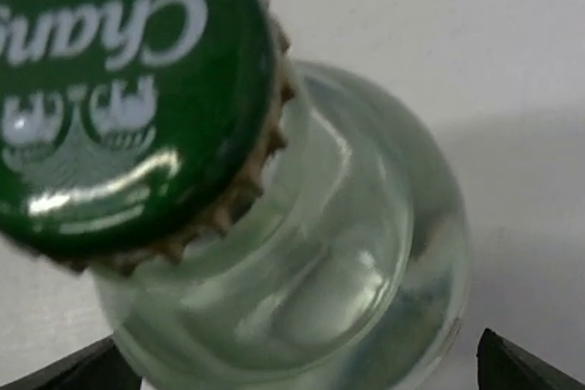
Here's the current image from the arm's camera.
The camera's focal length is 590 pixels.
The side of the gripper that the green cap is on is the left.
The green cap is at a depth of 4.3 centimetres.
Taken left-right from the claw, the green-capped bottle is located 0.6 centimetres left.
